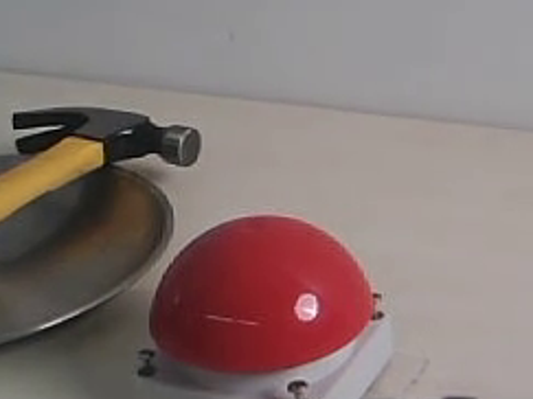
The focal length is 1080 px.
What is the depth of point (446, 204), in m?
0.631
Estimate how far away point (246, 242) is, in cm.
43.4
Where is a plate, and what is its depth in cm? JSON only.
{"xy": [77, 244], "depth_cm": 58.9}
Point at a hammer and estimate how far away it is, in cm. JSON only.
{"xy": [88, 139], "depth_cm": 60.4}
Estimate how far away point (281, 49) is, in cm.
77.0
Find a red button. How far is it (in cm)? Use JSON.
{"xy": [264, 292], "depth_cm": 42.0}
